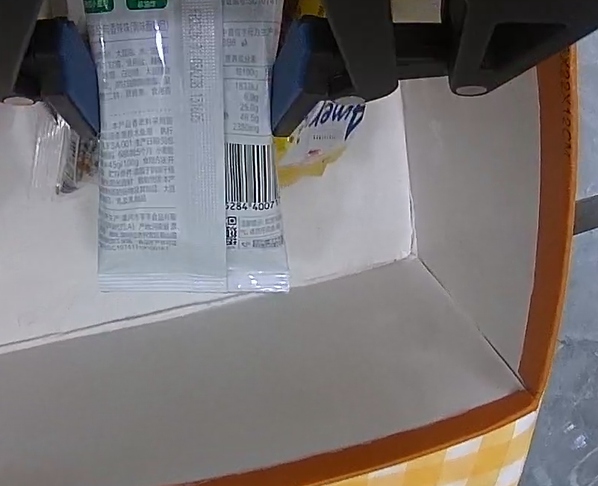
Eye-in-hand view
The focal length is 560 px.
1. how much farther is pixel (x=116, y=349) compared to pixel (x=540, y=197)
0.075m
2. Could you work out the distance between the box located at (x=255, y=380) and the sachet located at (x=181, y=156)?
0.095m
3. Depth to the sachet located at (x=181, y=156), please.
0.143m
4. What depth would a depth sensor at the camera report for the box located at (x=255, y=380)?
0.202m
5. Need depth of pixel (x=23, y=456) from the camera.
0.173m
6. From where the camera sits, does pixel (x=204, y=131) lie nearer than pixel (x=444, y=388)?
yes
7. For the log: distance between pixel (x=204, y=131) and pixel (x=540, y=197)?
0.097m
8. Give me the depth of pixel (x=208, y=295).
0.249m
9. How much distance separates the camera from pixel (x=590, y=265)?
0.871m
